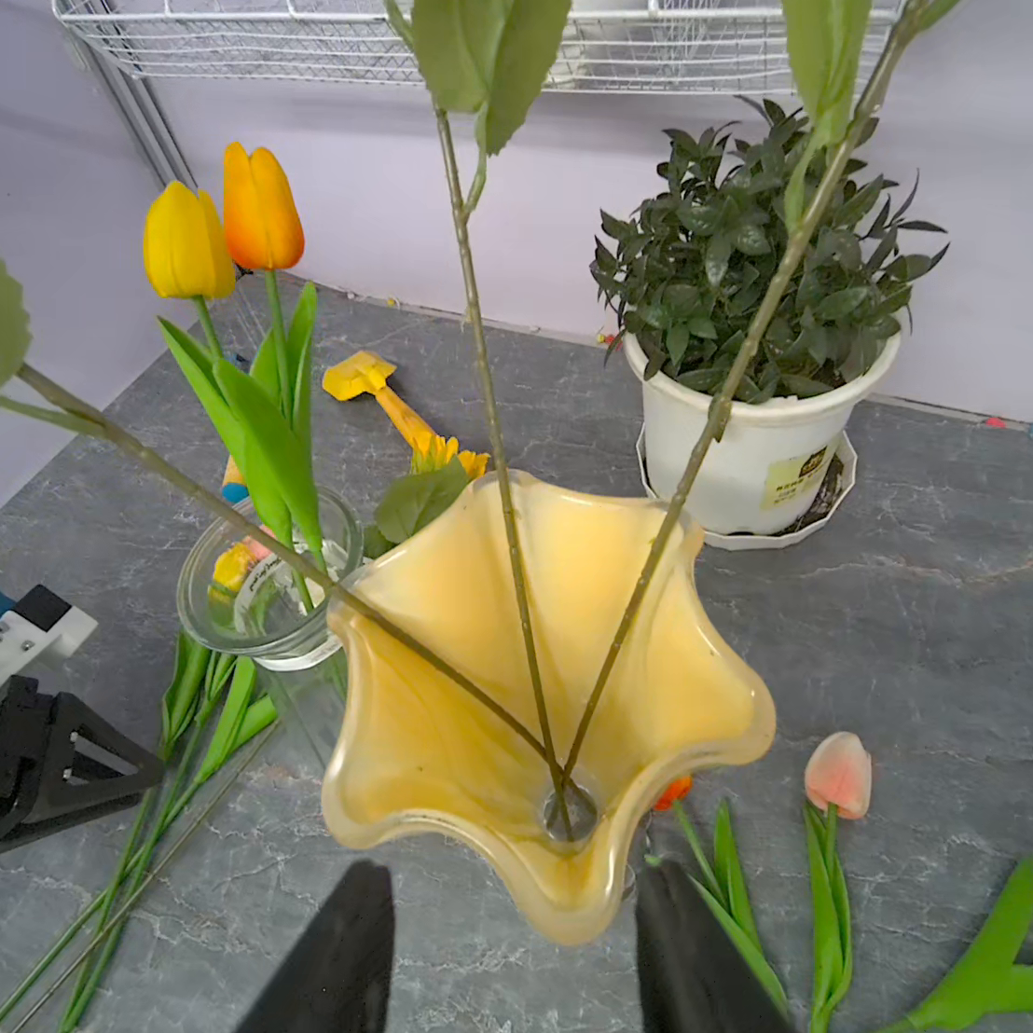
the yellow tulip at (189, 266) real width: 3.4cm
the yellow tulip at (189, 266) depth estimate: 26.7cm
